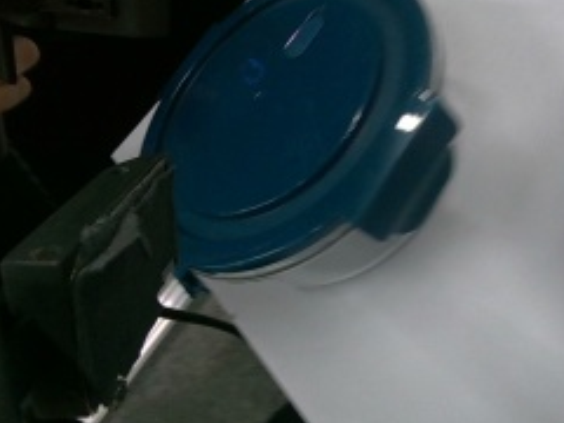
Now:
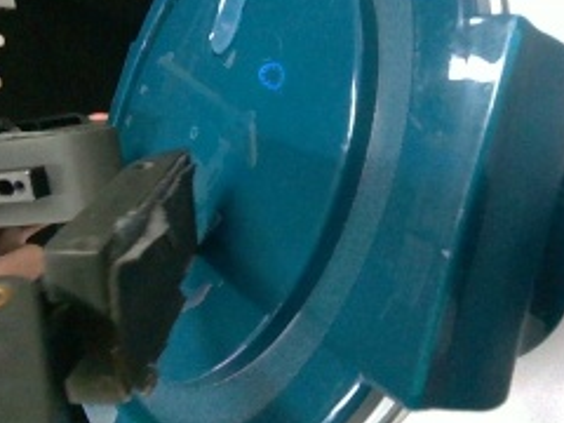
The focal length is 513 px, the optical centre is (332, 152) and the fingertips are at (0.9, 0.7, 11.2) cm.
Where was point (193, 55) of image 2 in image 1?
[270, 49]
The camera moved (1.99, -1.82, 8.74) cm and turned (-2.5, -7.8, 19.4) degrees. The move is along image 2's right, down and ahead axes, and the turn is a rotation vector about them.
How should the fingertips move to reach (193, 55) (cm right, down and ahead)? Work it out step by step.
Same point in image 1: (270, 49)
Lens distortion: small
Without the rotation = (270, 49) rotated by (2.5, 7.8, -19.4) degrees = (304, 42)
Shift in x = 304 - 193 = 111 px
Pixels from centre = 304 - 332 = -28 px
Depth = (focal length * move right - pixels from centre * move ahead) / shift = (513 * 1.99 - (-28) * 8.74) / 111 = (1020.87 - (-244.72)) / 111 = 1265.59 / 111 = 11.4 cm
Right of the camera = (x - centre x) * depth / focal length = (193 - 332) * 11.4 / 513 = -3.1 cm
Down from the camera = (y - centre y) * depth / focal length = (55 - 152) * 11.4 / 513 = -2.2 cm
Offset = (right, down, depth) - fingertips = (-3.1, -2.2, 11.4) - (0.9, 0.7, 11.2) = (-4.0, -2.9, 0.2) cm
Between the fingers? no
